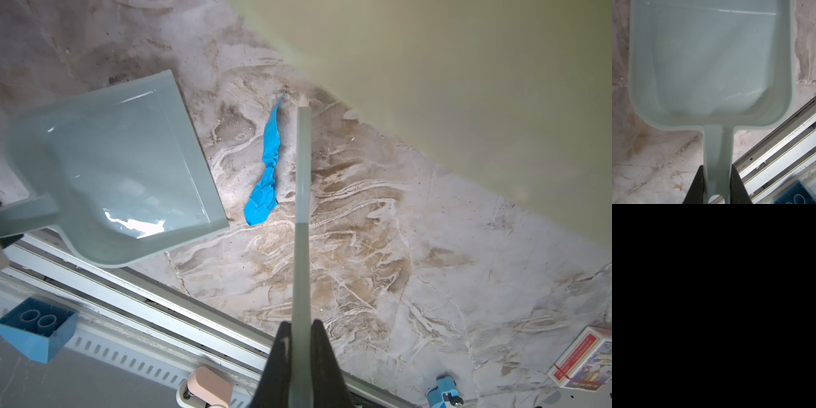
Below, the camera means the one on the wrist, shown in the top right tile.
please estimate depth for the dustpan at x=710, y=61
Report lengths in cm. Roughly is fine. 11
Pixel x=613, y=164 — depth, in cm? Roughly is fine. 14
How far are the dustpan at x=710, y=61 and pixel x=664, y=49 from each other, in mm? 40
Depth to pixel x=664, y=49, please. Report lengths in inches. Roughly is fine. 4
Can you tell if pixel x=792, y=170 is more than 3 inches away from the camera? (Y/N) Y
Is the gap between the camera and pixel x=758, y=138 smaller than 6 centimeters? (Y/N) N
